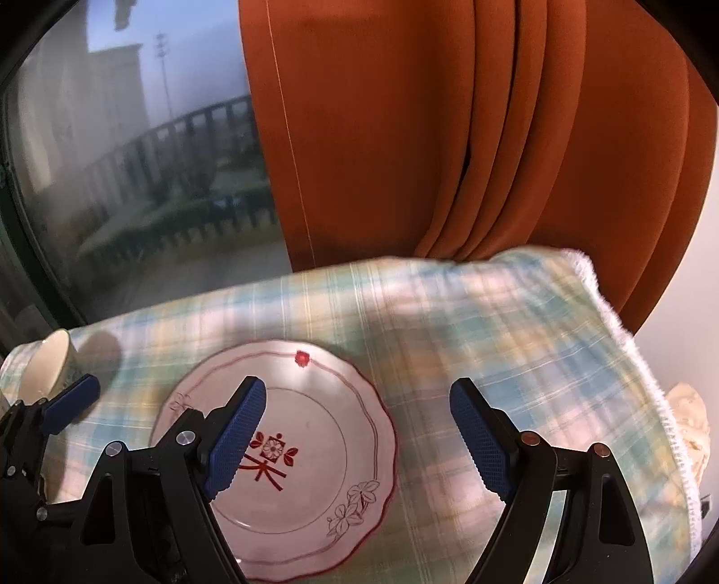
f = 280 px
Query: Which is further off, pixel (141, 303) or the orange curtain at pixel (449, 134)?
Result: Pixel (141, 303)
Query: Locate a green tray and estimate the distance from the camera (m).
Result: I can't see the green tray here.
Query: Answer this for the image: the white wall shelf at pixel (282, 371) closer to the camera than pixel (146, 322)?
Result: I can't spot any white wall shelf.
